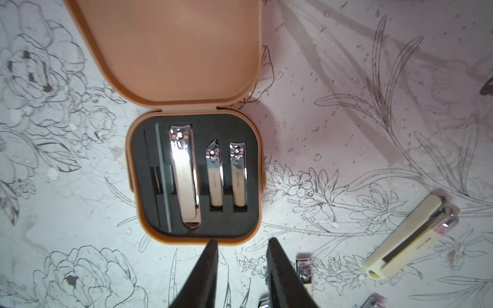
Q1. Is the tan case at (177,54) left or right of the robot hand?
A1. To grasp the tan case at (177,54), the jaws have to slide left.

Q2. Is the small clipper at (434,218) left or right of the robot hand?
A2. To grasp the small clipper at (434,218), the jaws have to slide right.

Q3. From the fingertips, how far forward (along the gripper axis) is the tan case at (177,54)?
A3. Along the gripper's pointing direction, the tan case at (177,54) lies ahead of the fingertips by 6.7 centimeters.

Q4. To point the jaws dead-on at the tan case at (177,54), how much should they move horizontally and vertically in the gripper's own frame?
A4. The alignment correction needed for the tan case at (177,54) in the end effector's frame is 4.5 centimeters left and 9.0 centimeters up.

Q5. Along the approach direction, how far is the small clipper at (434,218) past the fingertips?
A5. Only counting the approach direction, the small clipper at (434,218) is forward of the fingertip plane by 3.9 centimeters.

